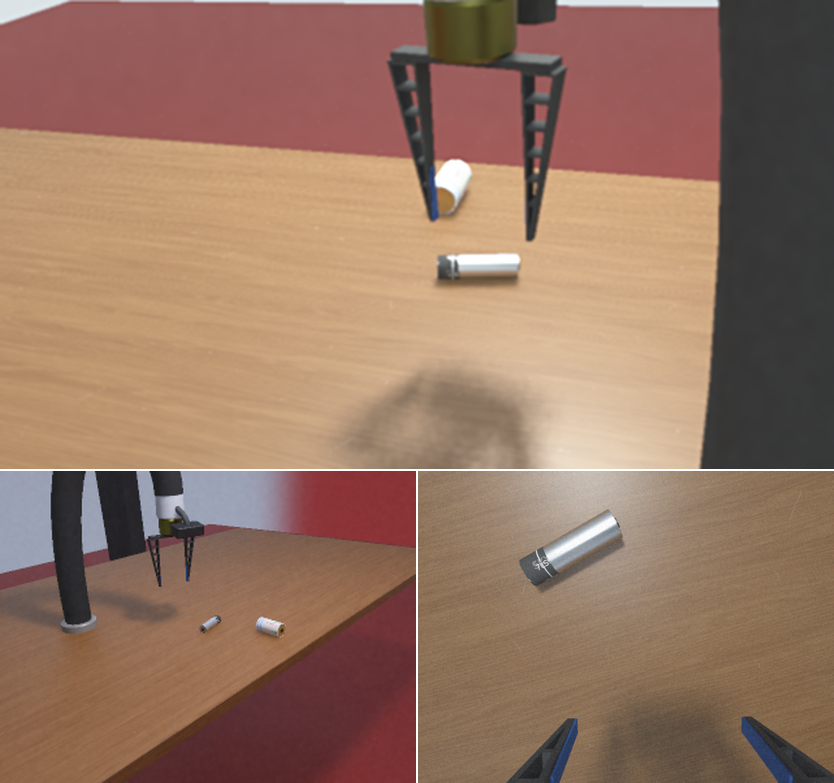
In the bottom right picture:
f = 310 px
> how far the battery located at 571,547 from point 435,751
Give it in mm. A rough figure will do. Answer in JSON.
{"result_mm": 197}
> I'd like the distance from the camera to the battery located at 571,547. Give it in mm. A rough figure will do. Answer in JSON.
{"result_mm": 202}
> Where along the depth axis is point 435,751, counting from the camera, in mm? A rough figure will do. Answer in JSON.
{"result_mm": 245}
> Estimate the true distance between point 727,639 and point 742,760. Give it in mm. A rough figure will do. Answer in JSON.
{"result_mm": 103}
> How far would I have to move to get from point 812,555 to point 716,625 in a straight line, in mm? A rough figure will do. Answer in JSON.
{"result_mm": 85}
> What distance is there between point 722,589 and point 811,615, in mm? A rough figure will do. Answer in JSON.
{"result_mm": 71}
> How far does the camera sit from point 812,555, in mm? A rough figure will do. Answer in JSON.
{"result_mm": 225}
